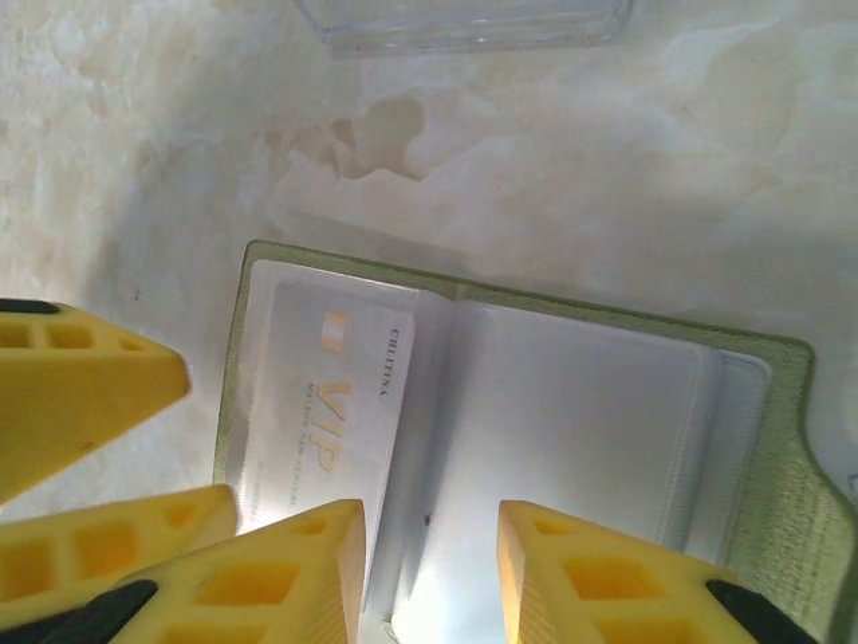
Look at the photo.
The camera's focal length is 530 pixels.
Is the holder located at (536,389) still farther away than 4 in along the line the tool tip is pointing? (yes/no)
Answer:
no
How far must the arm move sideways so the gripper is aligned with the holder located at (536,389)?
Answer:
1.0 in to the right, roughly.
